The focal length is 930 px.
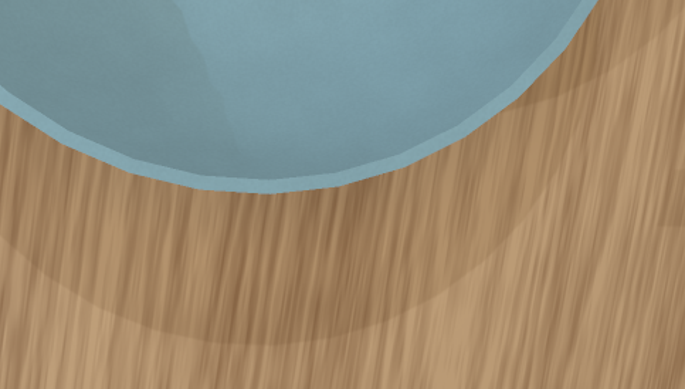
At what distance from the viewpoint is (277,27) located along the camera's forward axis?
23.5 cm

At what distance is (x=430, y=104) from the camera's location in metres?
0.212

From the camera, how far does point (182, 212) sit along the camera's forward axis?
0.791 feet

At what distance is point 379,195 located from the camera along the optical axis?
245 millimetres

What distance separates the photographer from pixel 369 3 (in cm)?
23.5

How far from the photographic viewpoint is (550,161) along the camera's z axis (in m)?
0.248

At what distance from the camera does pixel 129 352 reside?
24.2cm
